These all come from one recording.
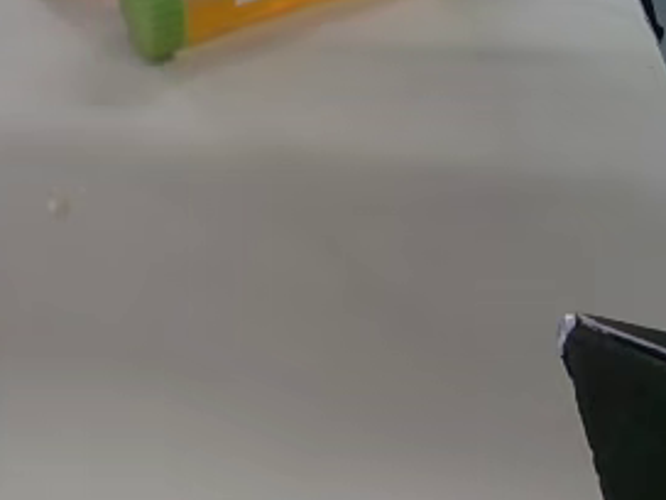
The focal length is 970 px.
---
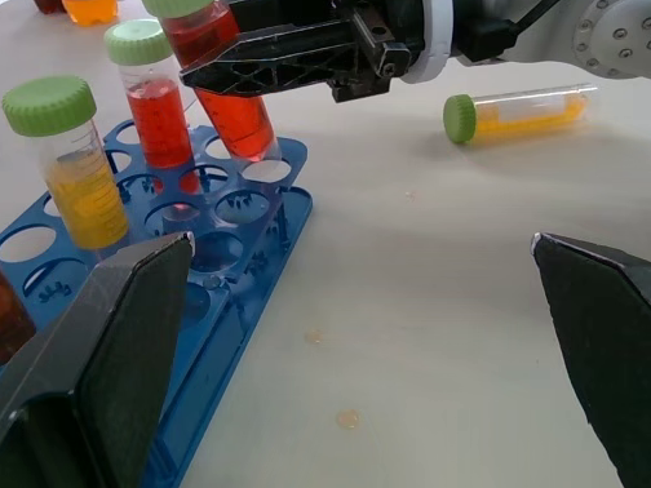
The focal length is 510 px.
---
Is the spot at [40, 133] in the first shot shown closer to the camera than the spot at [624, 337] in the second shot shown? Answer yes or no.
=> no
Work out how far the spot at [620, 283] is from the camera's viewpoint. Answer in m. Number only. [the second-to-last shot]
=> 0.27
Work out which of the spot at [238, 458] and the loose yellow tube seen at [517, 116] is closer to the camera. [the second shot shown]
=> spot at [238, 458]
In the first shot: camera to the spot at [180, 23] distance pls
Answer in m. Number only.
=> 0.32
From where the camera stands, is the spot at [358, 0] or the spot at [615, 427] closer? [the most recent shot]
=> spot at [615, 427]
